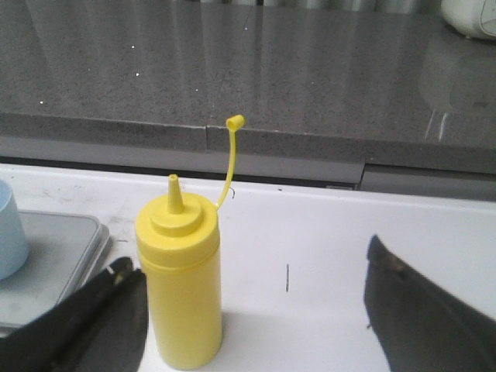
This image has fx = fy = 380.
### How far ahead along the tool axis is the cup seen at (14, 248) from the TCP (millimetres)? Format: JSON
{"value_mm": 222}

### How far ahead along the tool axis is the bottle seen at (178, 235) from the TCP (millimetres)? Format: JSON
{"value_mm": 134}

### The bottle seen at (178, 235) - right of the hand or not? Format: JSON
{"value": false}

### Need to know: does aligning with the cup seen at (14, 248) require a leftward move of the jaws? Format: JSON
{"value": true}

